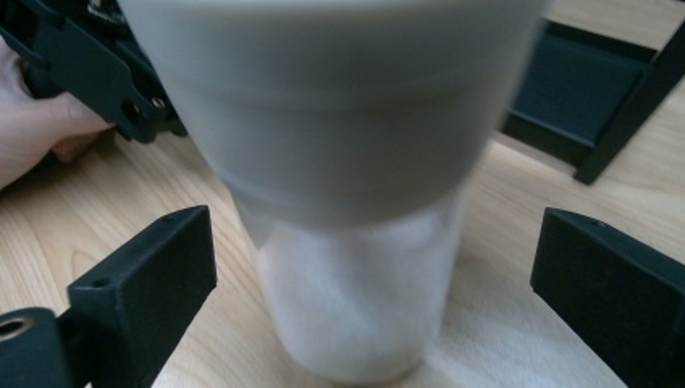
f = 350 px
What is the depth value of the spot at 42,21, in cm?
about 12.3 centimetres
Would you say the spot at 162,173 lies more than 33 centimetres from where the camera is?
nope
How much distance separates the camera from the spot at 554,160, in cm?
about 16.7 centimetres
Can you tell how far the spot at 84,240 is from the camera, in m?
about 0.154 metres
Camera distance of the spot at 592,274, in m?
about 0.072 metres
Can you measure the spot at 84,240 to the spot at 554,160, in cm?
about 21.9 centimetres
